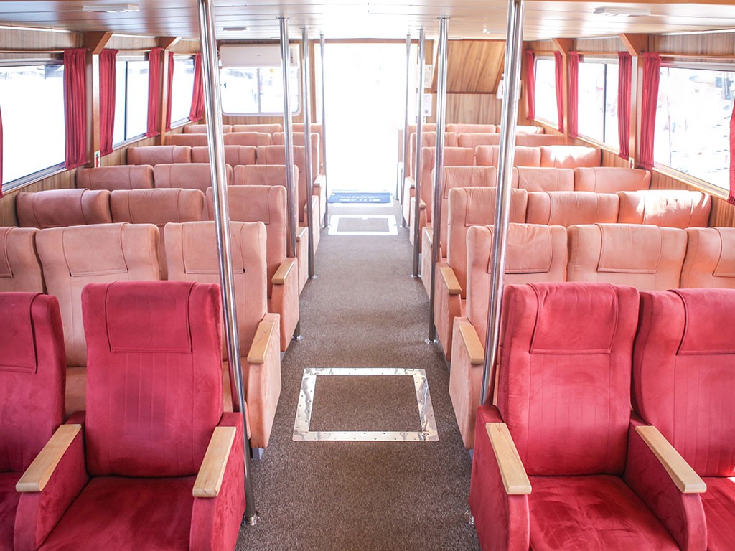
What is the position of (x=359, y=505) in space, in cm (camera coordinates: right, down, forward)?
(-3, 101, 274)

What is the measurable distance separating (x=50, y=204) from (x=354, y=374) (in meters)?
2.28

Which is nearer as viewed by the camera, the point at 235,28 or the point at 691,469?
the point at 691,469

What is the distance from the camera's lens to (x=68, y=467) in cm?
214

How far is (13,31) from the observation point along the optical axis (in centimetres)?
448

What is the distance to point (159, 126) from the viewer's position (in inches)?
313

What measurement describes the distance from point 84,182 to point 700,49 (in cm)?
488

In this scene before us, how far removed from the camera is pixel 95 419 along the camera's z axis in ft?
7.44

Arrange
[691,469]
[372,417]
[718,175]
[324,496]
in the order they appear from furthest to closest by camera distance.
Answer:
[718,175] > [372,417] > [324,496] > [691,469]

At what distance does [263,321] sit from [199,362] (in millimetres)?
961

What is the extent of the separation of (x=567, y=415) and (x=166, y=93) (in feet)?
23.5

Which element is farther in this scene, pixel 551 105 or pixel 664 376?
pixel 551 105

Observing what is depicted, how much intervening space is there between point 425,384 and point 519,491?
6.12 feet

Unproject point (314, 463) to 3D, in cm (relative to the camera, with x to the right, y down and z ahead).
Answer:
(-26, 92, 303)

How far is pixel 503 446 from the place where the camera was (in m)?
2.13

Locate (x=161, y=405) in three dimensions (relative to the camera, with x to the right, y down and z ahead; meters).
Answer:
(-0.75, 0.47, 2.27)

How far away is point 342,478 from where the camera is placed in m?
2.92

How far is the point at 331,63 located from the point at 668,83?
6.80 metres

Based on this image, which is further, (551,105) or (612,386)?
(551,105)

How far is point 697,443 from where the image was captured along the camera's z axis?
91.8 inches

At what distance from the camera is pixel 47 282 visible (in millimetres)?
3107

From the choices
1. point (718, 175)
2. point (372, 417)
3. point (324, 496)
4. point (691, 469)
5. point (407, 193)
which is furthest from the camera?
point (407, 193)

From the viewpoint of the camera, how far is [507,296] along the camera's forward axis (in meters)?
2.25
